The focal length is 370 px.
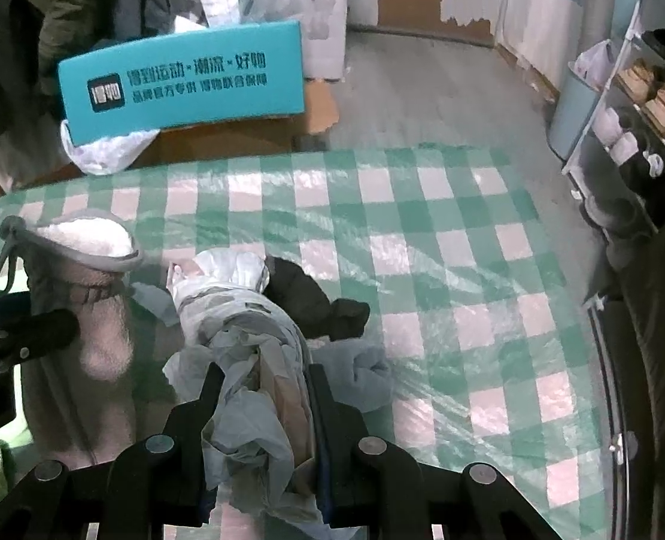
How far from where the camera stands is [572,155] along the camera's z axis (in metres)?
0.924

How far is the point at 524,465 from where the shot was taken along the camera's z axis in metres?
0.223

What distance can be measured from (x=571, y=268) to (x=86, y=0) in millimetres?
1102

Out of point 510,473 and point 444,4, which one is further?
point 444,4

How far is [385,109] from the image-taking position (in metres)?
1.040

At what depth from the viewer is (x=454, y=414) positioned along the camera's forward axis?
0.248m

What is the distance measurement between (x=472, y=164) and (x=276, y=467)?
0.349 m

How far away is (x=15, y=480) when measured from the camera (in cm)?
17.4

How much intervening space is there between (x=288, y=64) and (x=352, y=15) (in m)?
1.173

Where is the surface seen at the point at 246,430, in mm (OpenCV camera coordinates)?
(-21, 41, 85)

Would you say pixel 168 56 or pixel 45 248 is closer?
pixel 45 248

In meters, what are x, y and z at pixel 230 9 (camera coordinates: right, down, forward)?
(-0.123, -0.363, 0.405)

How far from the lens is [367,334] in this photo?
0.918ft

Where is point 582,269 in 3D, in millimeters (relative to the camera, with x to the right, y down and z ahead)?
(663, -9, 807)

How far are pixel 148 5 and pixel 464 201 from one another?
0.477m

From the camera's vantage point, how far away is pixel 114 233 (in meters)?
0.157

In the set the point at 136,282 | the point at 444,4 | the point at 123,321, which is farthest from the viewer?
the point at 444,4

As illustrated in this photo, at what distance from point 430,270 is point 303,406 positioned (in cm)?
22.8

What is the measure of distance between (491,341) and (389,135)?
81.9 cm

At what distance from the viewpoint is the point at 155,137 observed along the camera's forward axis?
1.523ft

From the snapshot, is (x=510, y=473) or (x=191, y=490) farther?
(x=510, y=473)

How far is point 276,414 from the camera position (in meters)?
0.098

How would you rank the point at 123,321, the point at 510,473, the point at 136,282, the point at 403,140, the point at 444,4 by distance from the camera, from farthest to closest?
the point at 444,4 > the point at 403,140 > the point at 136,282 > the point at 510,473 > the point at 123,321
